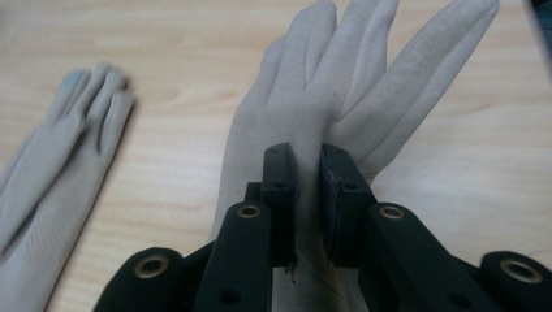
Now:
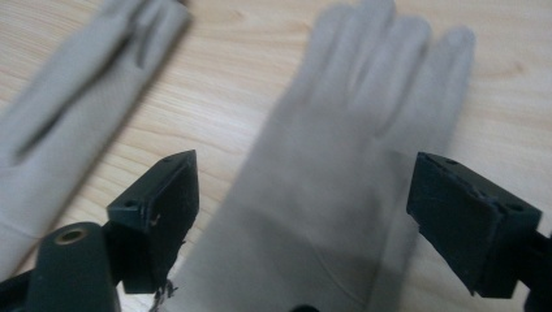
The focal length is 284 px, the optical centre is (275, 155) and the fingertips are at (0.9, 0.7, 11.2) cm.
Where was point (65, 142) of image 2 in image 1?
[46, 231]
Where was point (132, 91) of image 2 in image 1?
[96, 175]
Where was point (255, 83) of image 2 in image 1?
[202, 147]
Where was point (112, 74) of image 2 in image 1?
[75, 165]
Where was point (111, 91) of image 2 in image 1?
[77, 179]
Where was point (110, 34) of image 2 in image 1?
[67, 131]
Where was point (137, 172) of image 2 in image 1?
[115, 244]
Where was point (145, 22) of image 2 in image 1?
[97, 114]
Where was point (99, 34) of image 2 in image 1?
[58, 133]
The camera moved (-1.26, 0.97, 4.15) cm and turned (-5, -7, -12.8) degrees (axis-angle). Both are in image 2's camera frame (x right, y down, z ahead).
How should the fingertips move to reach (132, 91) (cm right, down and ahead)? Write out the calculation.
Match in image 1: (96, 175)
Lens distortion: small
With the camera's turn undone = (96, 175) rotated by (5, 7, 12.8) degrees = (143, 116)
Disparity in y = 116 - 91 = 25 px
Pixels from centre = 116 - 155 = -39 px
Depth = (focal length * move down - pixels from centre * move ahead) / disparity = (284 * 0.97 - (-39) * 4.15) / 25 = (275.48 - (-161.85)) / 25 = 437.33 / 25 = 17.5 cm
Right of the camera = (x - centre x) * depth / focal length = (132 - 275) * 17.5 / 284 = -8.8 cm
Down from the camera = (y - centre y) * depth / focal length = (91 - 155) * 17.5 / 284 = -3.9 cm
Offset = (right, down, depth) - fingertips = (-8.8, -3.9, 17.5) - (0.9, 0.7, 11.2) = (-9.7, -4.6, 6.3) cm
If I closed now, would that point be between the fingertips? no
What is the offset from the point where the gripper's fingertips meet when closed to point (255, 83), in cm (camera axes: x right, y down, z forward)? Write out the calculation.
Match in image 1: (202, 147)
Lens distortion: small
With the camera's turn undone = (202, 147) rotated by (5, 7, 12.8) degrees = (244, 111)
Disparity in y = 111 - 83 = 28 px
Pixels from centre = 111 - 155 = -44 px
Depth = (focal length * move down - pixels from centre * move ahead) / disparity = (284 * 0.97 - (-44) * 4.15) / 28 = (275.48 - (-182.6)) / 28 = 458.08 / 28 = 16.4 cm
Right of the camera = (x - centre x) * depth / focal length = (255 - 275) * 16.4 / 284 = -1.2 cm
Down from the camera = (y - centre y) * depth / focal length = (83 - 155) * 16.4 / 284 = -4.2 cm
Offset = (right, down, depth) - fingertips = (-1.2, -4.2, 16.4) - (0.9, 0.7, 11.2) = (-2.1, -4.9, 5.2) cm
If I closed now, would that point be between the fingertips? no
